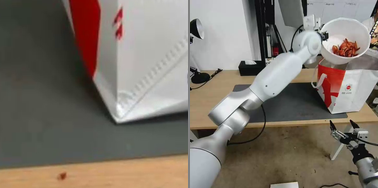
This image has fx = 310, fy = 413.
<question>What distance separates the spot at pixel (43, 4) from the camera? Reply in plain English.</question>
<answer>The distance between the lens and the spot at pixel (43, 4) is 0.543 metres.</answer>
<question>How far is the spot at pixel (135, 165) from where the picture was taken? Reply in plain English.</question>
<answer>In camera coordinates, the spot at pixel (135, 165) has a depth of 0.291 metres.</answer>
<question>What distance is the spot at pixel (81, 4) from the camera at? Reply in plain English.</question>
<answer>From where the picture was taken, the spot at pixel (81, 4) is about 0.309 metres away.</answer>
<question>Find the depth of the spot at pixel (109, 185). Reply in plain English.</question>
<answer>Relative to the camera, the spot at pixel (109, 185) sits at a depth of 0.274 metres.</answer>
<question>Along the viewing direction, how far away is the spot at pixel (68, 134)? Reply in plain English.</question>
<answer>The camera is separated from the spot at pixel (68, 134) by 0.311 metres.</answer>
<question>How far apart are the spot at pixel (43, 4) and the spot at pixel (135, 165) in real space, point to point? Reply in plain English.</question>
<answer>Straight-line distance, the spot at pixel (43, 4) to the spot at pixel (135, 165): 0.330 metres.</answer>
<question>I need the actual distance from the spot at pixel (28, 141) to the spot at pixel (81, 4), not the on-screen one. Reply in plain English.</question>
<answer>Taking depth into account, the spot at pixel (28, 141) and the spot at pixel (81, 4) are 0.116 metres apart.</answer>
